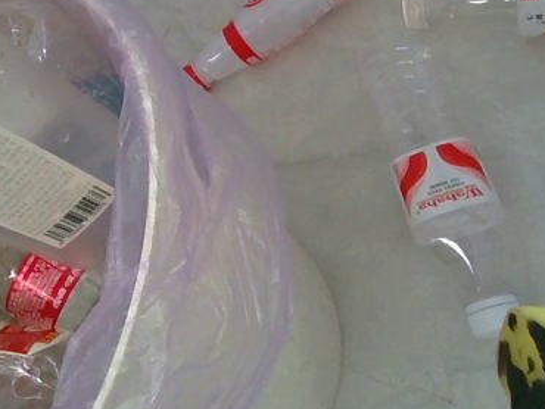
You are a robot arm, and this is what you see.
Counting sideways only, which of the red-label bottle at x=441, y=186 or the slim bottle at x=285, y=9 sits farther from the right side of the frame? the slim bottle
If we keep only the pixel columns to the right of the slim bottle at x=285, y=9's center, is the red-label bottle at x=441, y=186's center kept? yes
